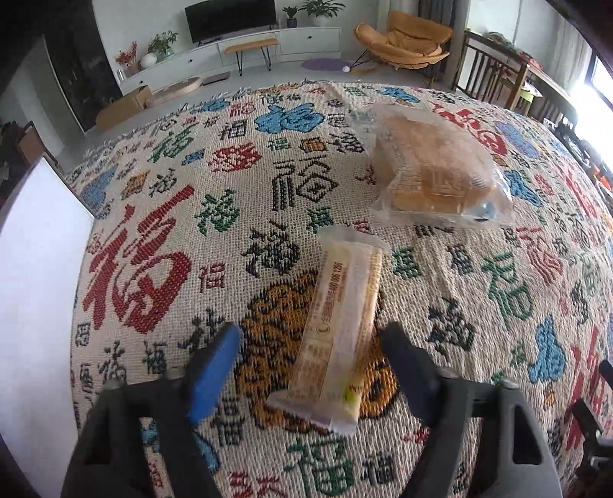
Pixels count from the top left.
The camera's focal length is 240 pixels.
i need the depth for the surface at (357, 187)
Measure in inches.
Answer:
~6.5in
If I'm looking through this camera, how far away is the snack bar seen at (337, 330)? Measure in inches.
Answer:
~4.1in
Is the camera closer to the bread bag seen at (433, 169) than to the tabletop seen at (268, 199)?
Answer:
Yes
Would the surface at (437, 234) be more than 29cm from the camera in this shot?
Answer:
No
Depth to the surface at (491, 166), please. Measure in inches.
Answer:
~4.5in
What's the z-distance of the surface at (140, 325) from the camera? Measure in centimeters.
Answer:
~12.2cm
